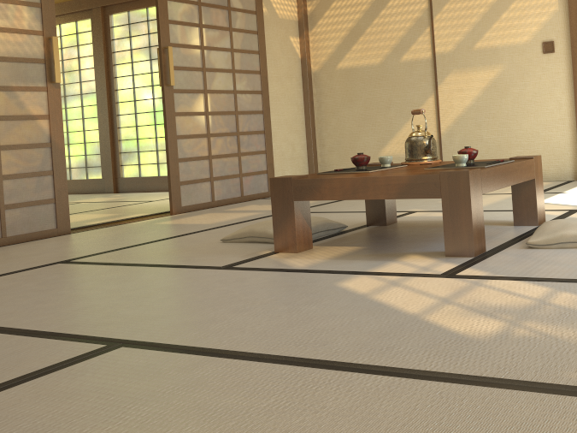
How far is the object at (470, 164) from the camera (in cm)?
359.2
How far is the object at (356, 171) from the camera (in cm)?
383.5
